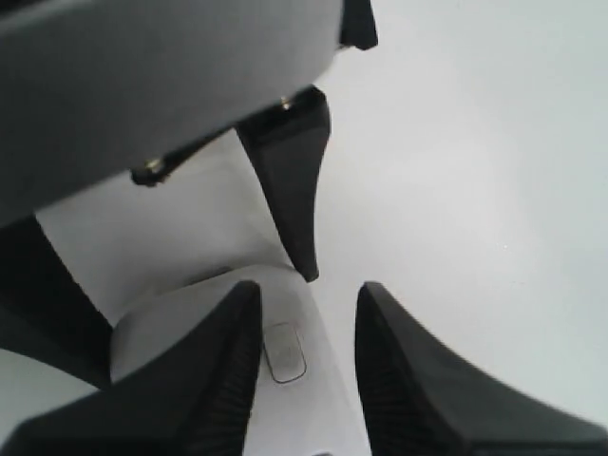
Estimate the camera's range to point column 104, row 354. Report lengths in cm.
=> Somewhere near 15.4 cm.
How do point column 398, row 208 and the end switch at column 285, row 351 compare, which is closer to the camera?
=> That's the end switch at column 285, row 351.
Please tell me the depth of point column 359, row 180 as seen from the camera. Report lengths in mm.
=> Maybe 208 mm.
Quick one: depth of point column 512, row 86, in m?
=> Roughly 0.228 m.
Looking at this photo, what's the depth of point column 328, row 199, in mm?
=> 204 mm from the camera.
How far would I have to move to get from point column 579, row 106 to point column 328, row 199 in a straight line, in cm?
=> Close to 13.0 cm.
